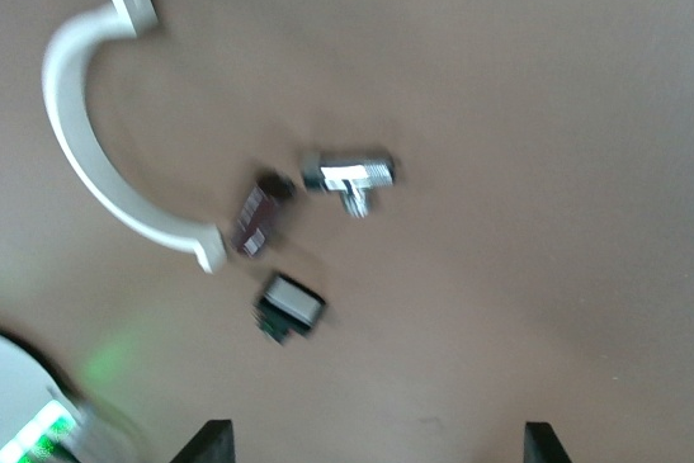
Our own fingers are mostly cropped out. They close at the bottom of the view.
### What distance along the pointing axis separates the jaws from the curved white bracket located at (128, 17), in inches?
5.2 inches

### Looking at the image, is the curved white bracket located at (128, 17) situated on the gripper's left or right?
left

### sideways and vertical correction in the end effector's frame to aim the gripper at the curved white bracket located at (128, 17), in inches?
left by 5.9 inches, up by 7.6 inches

